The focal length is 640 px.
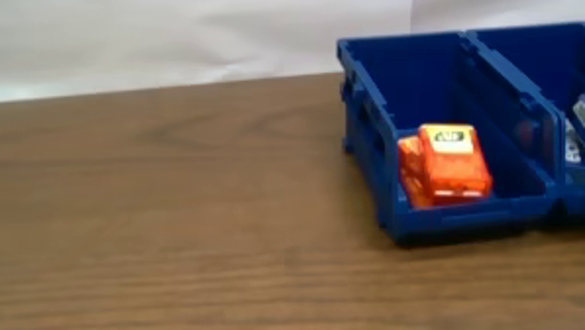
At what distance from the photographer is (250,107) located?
57.6 cm

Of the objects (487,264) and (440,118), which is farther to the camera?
(440,118)

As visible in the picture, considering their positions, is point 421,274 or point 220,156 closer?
point 421,274

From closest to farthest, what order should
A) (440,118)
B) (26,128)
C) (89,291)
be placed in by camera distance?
(89,291), (440,118), (26,128)

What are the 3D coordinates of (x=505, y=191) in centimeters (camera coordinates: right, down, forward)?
(13.9, 1.7, 42.0)

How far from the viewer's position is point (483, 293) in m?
0.362

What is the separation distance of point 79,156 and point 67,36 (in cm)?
13.6

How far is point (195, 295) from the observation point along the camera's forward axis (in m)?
0.366

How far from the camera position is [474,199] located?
0.389m

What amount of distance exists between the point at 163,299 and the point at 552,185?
234 millimetres

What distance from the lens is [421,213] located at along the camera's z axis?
374mm

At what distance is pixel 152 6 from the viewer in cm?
57.4

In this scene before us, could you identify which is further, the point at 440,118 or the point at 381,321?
the point at 440,118

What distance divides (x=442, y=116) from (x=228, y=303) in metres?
0.243

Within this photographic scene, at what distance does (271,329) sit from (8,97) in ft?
1.313

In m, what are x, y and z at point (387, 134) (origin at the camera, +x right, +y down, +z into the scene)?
(0.056, -0.018, 0.380)

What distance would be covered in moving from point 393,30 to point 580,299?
33.4cm

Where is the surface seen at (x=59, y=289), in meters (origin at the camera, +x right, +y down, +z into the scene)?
(-0.138, 0.074, 0.374)

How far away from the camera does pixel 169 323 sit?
0.348m

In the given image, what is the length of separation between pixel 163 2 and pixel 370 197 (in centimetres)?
27.1

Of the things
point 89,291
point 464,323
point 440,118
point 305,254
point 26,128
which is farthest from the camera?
point 26,128

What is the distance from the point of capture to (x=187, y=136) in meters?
0.531

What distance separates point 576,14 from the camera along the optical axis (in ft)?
2.071
